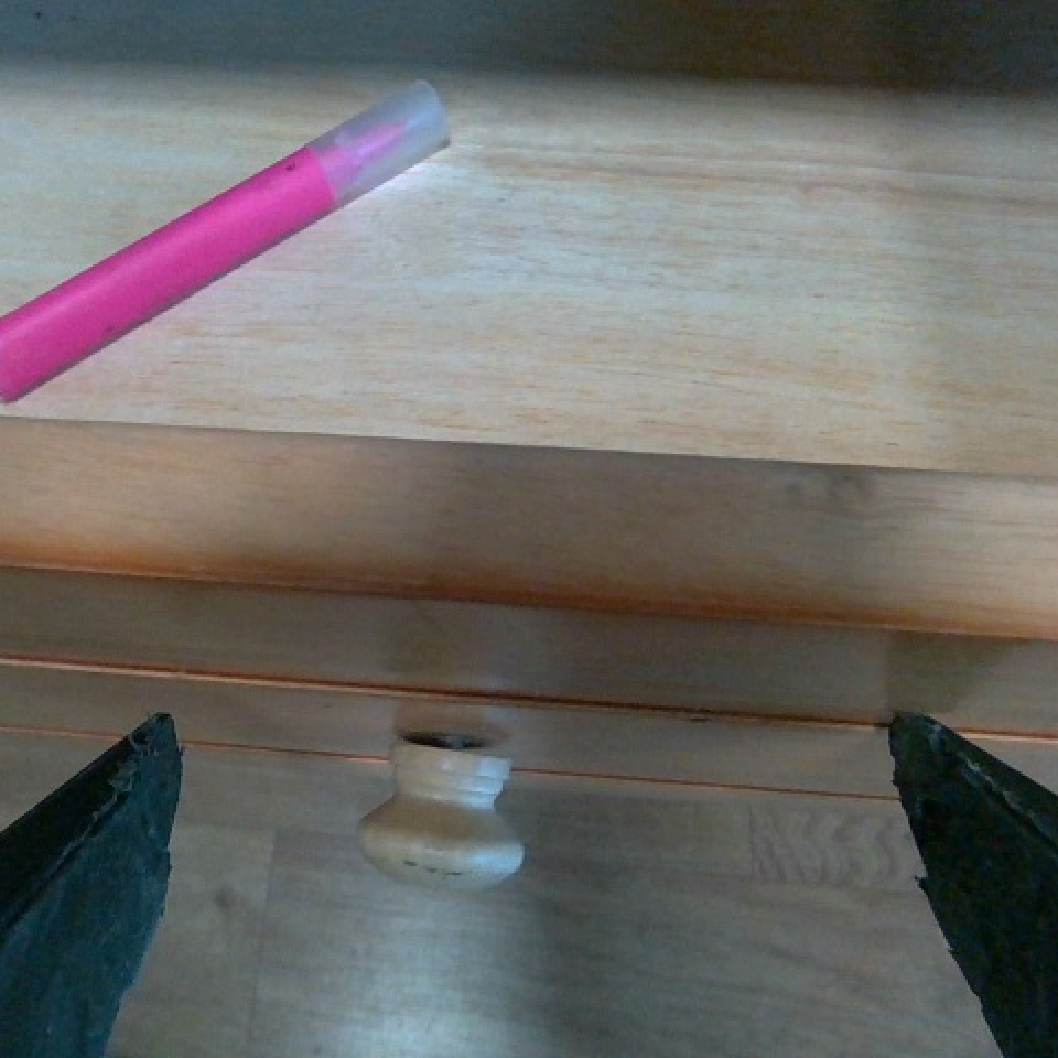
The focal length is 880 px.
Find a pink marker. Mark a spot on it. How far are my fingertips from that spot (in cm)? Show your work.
Where the fingertips would meet: pixel (520, 736), depth: about 10.0 cm
Pink marker: pixel (109, 298), depth: about 19.1 cm
Ahead = object depth - fingertip depth = 19.1 - 10.0 = 9.1 cm
Right of the fingertips: about -8.3 cm
Down from the fingertips: about -7.5 cm
Distance = sqrt(ahead^2 + right^2 + down^2) = sqrt(9.1^2 + (-8.3)^2 + (-7.5)^2) = 14.4 cm
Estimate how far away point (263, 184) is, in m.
0.20
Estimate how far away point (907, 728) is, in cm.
8.9
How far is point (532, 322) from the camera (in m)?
0.20
